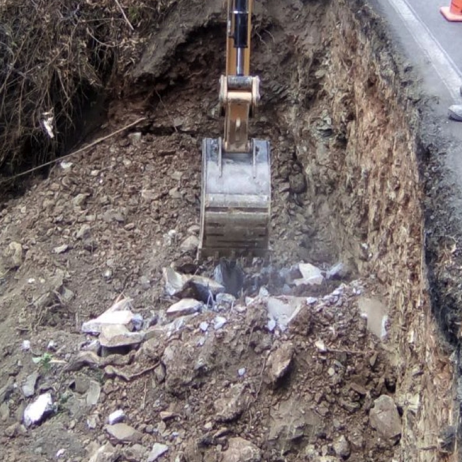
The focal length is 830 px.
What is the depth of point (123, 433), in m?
4.027
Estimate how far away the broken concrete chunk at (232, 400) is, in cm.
401.6
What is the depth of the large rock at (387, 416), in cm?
392.2
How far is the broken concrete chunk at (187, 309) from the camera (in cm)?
508.2
